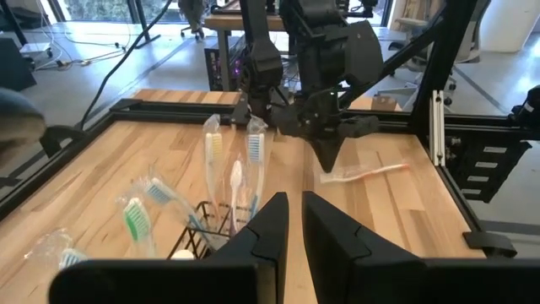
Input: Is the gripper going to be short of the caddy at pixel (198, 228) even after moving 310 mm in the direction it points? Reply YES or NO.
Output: NO
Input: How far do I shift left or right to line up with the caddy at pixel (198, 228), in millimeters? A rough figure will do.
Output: left by 88
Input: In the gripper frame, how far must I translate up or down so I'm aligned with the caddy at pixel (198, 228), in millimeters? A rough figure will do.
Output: down by 116
